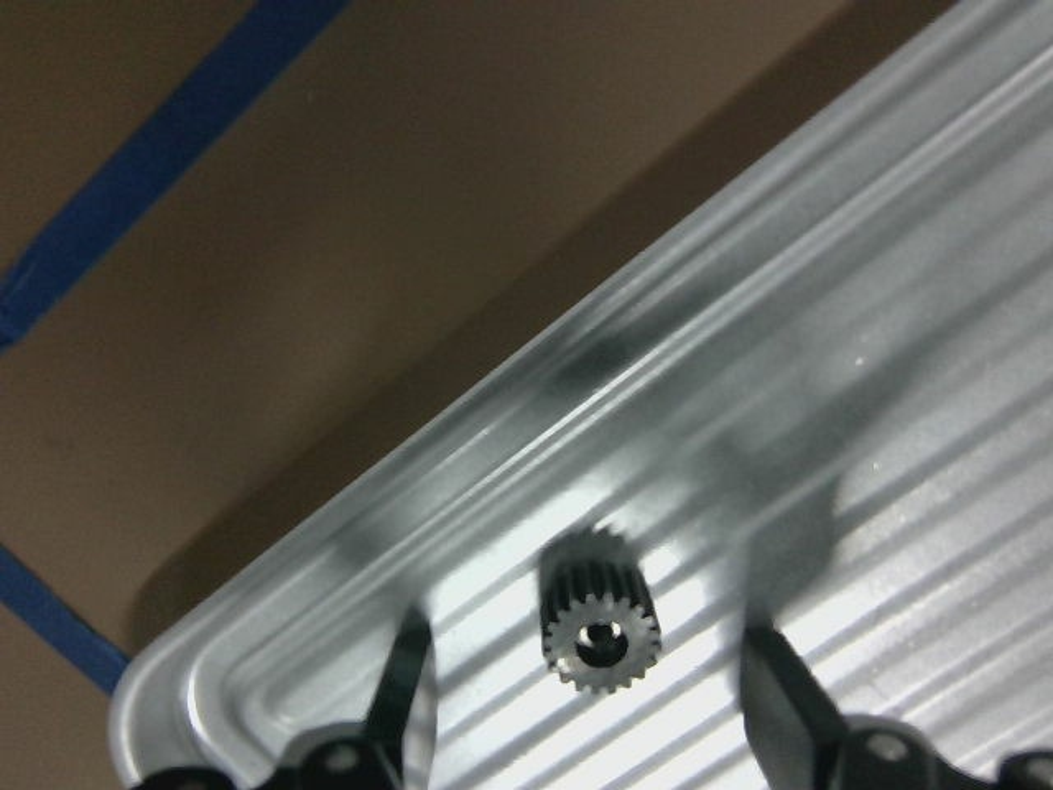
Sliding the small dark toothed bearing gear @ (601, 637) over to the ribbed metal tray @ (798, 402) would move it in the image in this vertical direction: up.
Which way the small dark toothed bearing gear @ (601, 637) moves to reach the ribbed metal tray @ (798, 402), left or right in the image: right.
